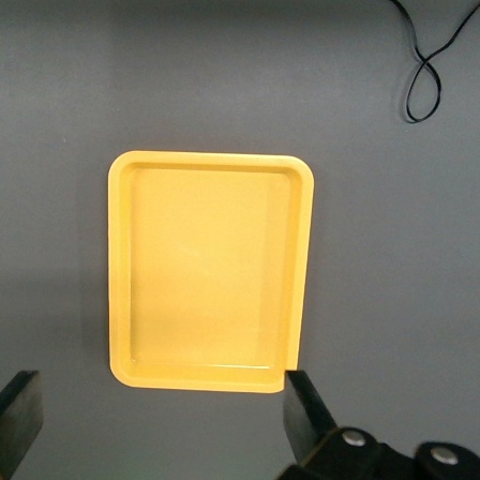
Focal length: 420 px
Input: Give a pixel on a yellow tray, and its distance along the optical axis in centimetres.
Output: (211,271), 58.3 centimeters
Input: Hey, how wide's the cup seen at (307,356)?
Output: I can't spot any cup.
